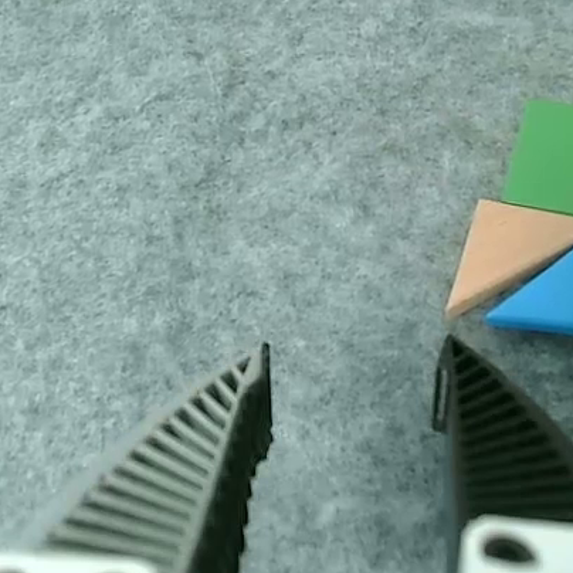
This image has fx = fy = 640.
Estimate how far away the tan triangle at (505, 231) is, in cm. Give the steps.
True size ≈ 2.2 cm
Edge pixels: (488, 200), (531, 276)
Apparent size = sqrt((531 - 488)^2 + (276 - 200)^2) = 87 px
Depth = focal length * true size / apparent size = 640 * 2.2 / 87 = 16.2 cm
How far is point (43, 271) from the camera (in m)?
0.200
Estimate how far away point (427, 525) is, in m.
0.148
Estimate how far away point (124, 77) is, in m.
0.225
